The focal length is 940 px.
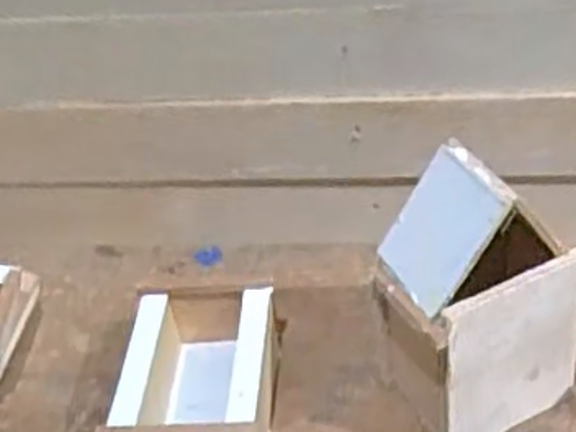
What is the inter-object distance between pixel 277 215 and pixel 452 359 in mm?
274

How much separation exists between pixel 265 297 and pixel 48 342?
0.183 meters

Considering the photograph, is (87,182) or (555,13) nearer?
(555,13)

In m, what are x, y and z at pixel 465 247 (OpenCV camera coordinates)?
(0.102, 0.018, 0.532)

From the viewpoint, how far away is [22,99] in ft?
2.434

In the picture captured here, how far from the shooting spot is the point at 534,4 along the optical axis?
2.076 ft

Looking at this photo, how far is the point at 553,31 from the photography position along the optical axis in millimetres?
642

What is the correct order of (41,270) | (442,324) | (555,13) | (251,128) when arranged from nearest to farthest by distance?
(442,324)
(555,13)
(251,128)
(41,270)

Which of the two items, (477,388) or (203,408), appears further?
(203,408)

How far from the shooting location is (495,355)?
1.866ft

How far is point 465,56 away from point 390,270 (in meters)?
0.182

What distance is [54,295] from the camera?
2.556 ft

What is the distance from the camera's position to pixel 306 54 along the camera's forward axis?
0.682 m

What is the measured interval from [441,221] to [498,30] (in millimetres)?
174

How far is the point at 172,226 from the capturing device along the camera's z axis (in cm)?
80.1

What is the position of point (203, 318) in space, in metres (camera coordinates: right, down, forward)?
(-0.063, 0.077, 0.714)

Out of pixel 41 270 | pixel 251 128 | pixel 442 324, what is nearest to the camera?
pixel 442 324

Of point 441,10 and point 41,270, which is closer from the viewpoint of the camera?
point 441,10

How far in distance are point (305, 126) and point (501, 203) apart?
22.9 centimetres

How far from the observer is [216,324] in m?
0.713

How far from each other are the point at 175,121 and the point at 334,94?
124mm

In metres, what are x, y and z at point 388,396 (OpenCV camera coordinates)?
(0.070, 0.125, 0.647)

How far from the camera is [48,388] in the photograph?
695mm
